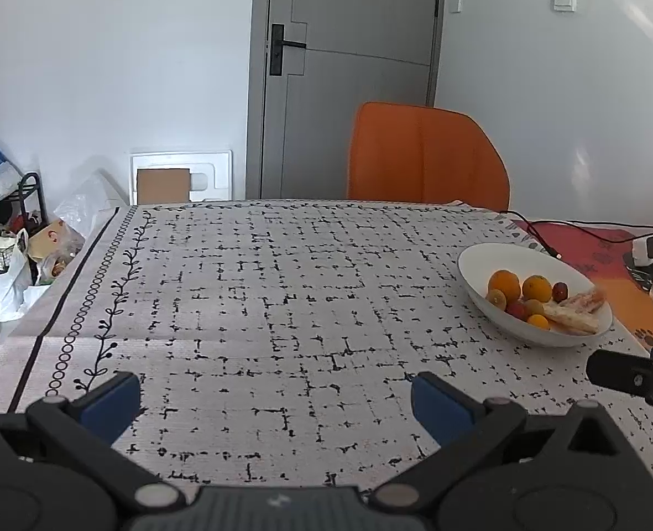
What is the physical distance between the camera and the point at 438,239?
0.598 m

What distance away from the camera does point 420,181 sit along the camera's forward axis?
1.016 metres

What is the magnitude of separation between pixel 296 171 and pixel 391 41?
78.4 cm

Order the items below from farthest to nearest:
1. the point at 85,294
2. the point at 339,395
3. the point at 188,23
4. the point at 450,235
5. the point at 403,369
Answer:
the point at 188,23 > the point at 450,235 > the point at 85,294 > the point at 403,369 > the point at 339,395

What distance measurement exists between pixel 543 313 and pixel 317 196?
1625 mm

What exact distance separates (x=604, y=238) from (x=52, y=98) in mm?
2075

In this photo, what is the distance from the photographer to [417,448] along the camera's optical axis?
270 mm

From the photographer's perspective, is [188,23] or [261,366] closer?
[261,366]

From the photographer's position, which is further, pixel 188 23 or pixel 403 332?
pixel 188 23

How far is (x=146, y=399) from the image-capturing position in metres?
0.275

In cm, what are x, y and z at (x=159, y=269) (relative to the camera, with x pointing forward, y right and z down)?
(45.1, -19.3, 0.3)

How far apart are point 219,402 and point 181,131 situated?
5.426 ft

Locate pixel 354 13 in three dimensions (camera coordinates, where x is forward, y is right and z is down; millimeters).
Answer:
(1603, 154, -1130)

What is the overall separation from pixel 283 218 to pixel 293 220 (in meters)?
0.016

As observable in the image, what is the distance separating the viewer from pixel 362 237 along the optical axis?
578 millimetres

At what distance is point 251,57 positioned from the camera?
63.02 inches

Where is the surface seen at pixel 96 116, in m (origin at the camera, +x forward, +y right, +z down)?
(1.540, -1.004, -0.680)

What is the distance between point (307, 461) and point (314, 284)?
222 millimetres

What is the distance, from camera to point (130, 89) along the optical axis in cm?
153.4

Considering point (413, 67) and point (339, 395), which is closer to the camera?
point (339, 395)

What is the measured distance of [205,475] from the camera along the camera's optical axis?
23.0cm

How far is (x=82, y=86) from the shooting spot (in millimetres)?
1460

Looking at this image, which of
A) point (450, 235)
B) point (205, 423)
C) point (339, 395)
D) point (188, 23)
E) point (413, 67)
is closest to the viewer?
point (205, 423)
